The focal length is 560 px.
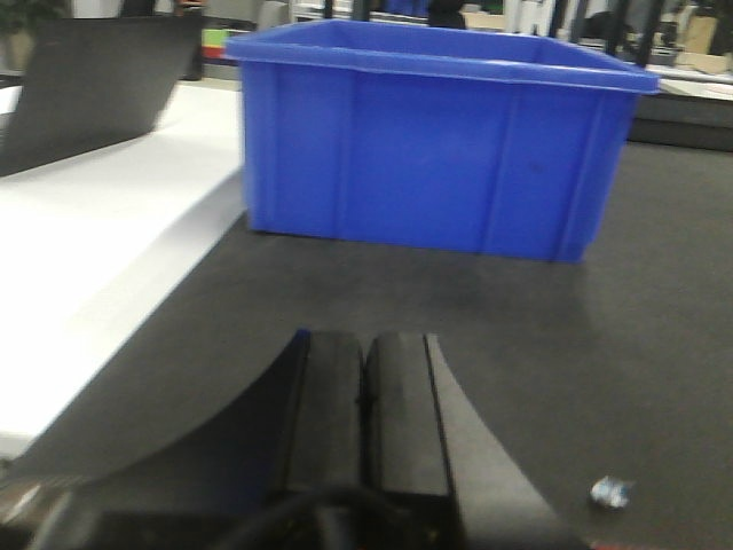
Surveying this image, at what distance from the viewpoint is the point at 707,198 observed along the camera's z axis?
2.455ft

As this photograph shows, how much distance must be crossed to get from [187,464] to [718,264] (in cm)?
60.8

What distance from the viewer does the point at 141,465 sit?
0.07 meters

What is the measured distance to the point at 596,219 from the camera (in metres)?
0.50

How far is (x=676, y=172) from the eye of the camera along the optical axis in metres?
0.86

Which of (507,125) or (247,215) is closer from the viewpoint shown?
(507,125)

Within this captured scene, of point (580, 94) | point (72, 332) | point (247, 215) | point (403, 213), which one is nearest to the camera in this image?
point (72, 332)

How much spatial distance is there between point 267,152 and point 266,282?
0.12m

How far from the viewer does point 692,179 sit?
2.737ft

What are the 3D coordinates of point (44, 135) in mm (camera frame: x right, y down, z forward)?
(-389, -144, 719)

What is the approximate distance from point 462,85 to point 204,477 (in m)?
0.42

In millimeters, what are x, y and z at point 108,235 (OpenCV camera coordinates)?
(-233, -14, 543)

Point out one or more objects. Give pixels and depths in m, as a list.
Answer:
- white table [103, 240]: 0.535 m
- bin [434, 138]: 0.472 m

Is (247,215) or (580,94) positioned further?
(247,215)

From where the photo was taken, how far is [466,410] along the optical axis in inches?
3.69

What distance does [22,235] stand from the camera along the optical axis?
1.853ft

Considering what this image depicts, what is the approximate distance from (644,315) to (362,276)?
0.727 feet

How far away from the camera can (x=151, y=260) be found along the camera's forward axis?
48.1 centimetres
